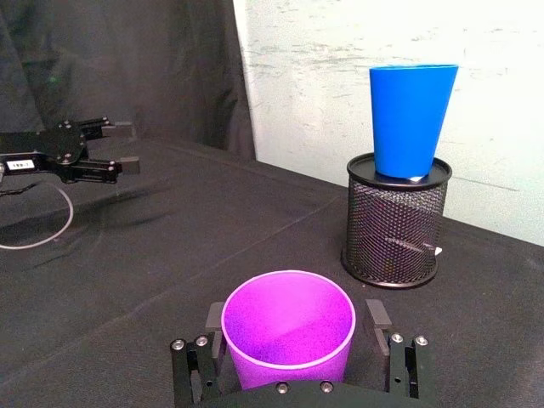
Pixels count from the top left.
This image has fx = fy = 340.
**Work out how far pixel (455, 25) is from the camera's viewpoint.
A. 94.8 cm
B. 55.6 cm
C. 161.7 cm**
B.

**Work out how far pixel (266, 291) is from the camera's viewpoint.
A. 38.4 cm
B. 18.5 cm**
B.

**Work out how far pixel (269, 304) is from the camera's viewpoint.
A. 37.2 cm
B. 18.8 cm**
B.

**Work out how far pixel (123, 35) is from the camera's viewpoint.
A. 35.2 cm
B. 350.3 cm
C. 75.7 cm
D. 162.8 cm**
C.

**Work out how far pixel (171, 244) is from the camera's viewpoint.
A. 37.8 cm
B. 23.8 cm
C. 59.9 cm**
A.

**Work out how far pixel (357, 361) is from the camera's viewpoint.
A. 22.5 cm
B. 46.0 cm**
A.

